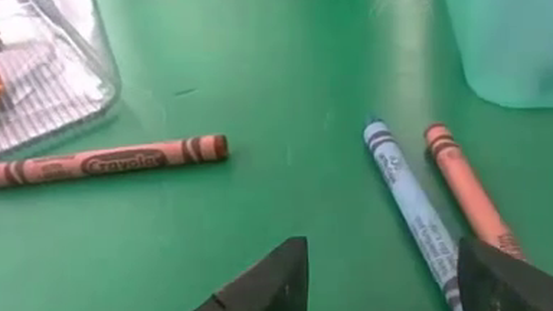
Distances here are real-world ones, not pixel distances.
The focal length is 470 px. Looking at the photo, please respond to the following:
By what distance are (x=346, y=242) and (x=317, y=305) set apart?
21 mm

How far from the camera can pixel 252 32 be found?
241 millimetres

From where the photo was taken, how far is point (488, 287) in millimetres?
82

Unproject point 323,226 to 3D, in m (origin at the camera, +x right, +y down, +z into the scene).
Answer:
(0.014, 0.021, 0.134)

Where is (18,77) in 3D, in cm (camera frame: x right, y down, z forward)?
(-11.8, -3.6, 23.5)

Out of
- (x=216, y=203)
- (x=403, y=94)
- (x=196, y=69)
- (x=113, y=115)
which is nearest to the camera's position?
(x=216, y=203)

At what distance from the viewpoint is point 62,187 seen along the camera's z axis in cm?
16.9

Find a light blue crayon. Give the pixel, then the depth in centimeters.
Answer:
(411, 208), 12.7 centimeters

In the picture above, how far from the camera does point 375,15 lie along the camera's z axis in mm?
237

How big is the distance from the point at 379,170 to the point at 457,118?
0.039 meters

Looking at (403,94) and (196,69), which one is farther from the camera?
(196,69)

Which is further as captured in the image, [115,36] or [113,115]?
[115,36]

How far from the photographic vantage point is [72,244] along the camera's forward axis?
0.481ft

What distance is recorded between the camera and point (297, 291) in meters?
0.088

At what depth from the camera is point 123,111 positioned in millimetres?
201

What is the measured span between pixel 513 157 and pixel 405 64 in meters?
0.071

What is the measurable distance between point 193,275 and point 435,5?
0.615ft

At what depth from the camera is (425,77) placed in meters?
0.186
